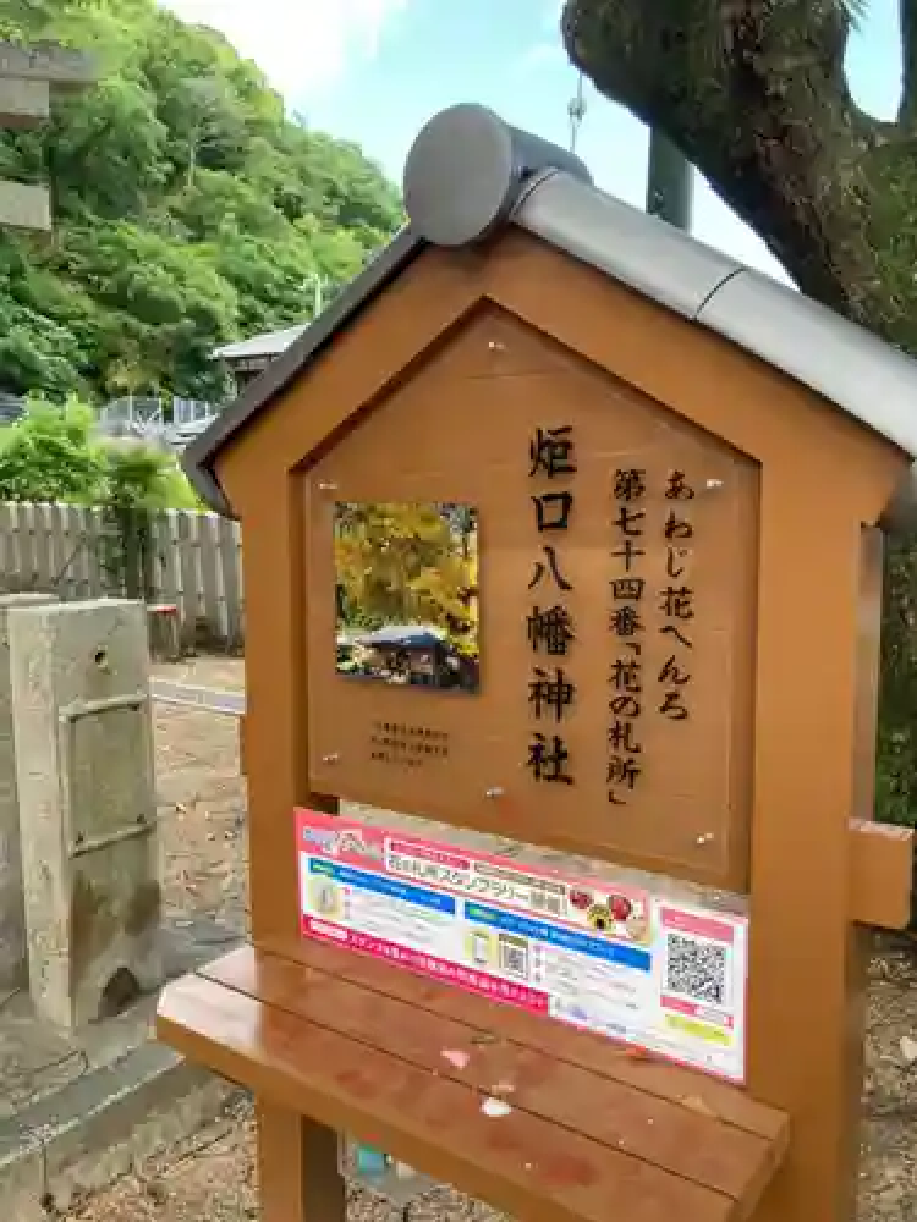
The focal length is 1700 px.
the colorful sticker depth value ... 6 feet
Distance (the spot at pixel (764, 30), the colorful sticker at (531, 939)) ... 5 feet
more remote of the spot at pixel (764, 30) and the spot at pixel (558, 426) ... the spot at pixel (764, 30)
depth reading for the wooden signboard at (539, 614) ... 6 feet
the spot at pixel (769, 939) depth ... 6 feet
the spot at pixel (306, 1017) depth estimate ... 6 feet
